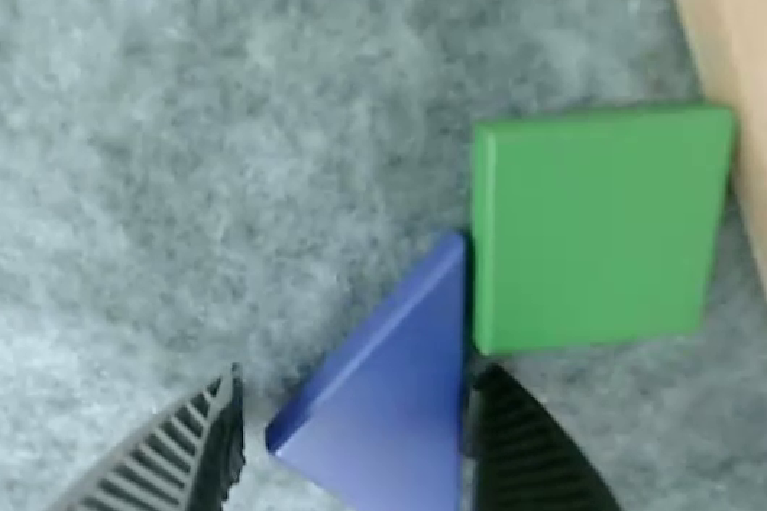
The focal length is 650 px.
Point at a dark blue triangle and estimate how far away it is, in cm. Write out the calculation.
Position in the image: (392, 406)
Edges: (303, 386), (463, 392)
Apparent size = √((463 - 303)² + (392 - 386)²) = 160 px
Real size ≈ 2.9 cm
Distance from the camera = focal length · real size / apparent size = 650 · 2.9 / 160 = 11.8 cm
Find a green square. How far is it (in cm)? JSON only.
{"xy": [594, 226], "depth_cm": 10.1}
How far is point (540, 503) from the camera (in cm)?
9.0
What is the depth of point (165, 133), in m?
0.10
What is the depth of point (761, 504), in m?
0.13
